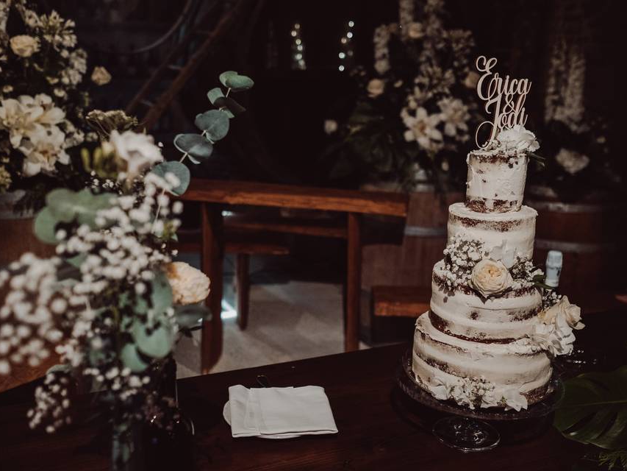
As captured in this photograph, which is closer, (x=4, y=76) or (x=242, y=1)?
(x=4, y=76)

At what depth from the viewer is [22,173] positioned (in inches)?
92.7

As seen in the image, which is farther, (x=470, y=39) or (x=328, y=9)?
(x=328, y=9)

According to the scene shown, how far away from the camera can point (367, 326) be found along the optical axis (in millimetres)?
3665

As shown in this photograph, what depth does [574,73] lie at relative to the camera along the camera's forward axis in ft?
13.1

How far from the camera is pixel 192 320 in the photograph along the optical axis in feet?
3.31

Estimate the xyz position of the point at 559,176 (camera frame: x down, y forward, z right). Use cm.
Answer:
(-34, 344, 141)

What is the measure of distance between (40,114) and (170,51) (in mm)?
3586

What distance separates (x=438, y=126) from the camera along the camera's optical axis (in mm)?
3584

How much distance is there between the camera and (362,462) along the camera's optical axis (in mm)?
1415

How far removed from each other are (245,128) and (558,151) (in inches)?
109

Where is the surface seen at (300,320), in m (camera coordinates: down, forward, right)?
(0.58, 4.03, -0.09)

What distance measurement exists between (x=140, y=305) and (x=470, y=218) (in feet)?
3.09

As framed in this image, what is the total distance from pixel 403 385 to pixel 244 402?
437 mm

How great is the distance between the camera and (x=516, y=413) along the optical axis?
151cm

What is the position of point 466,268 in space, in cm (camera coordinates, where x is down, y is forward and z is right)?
(9, 154, 39)

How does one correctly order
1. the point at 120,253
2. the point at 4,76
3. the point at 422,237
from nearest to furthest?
the point at 120,253
the point at 4,76
the point at 422,237

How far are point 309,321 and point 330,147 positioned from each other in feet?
3.84

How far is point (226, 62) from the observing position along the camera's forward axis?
5.21 meters

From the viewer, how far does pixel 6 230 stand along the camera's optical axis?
7.84 feet

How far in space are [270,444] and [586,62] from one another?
3601 mm

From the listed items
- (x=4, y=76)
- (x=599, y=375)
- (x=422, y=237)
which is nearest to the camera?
(x=599, y=375)

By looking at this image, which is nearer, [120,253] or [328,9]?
[120,253]
